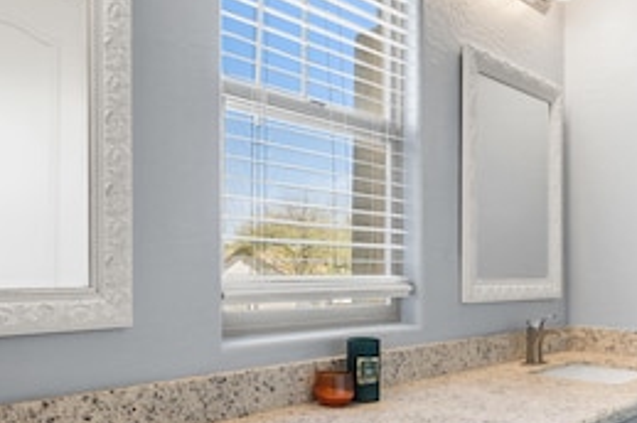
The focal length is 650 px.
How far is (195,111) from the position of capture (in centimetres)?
135

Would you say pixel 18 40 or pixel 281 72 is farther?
pixel 281 72

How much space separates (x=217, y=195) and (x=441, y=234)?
31.6 inches

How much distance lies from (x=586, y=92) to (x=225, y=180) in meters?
1.70

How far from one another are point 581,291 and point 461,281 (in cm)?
76

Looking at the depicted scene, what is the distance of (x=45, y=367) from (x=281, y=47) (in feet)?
3.04

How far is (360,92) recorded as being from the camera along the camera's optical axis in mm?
1839

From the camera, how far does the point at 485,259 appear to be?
2.10m

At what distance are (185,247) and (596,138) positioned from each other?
5.98 ft

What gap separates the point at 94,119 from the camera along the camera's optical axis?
1181 mm

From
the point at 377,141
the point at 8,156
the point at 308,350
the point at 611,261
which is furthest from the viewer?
the point at 611,261

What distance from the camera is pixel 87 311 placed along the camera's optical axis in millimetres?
1133

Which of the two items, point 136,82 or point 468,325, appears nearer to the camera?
point 136,82

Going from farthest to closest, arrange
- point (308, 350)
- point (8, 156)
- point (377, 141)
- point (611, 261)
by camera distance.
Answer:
point (611, 261) > point (377, 141) > point (308, 350) > point (8, 156)

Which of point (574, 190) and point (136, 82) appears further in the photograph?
point (574, 190)

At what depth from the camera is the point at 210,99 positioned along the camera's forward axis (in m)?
1.38

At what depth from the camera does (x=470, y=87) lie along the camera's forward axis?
2.05m

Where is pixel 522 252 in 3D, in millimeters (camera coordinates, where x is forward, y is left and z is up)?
(2269, -719, -150)

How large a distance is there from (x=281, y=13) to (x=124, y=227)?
72cm

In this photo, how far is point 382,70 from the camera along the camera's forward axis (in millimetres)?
1879

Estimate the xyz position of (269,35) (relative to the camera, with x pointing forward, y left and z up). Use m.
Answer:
(1.60, 0.11, 0.41)

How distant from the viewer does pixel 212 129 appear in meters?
1.38

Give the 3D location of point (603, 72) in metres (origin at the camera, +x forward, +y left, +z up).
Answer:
(2.52, -1.09, 0.52)
